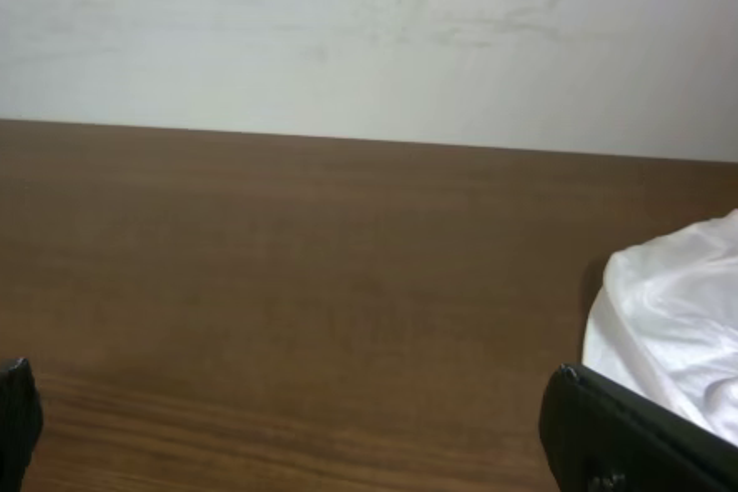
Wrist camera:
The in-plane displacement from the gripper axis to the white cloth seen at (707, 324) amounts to 25.8cm to the right and 14.3cm down.
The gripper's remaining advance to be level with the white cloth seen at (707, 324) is 19.9cm.
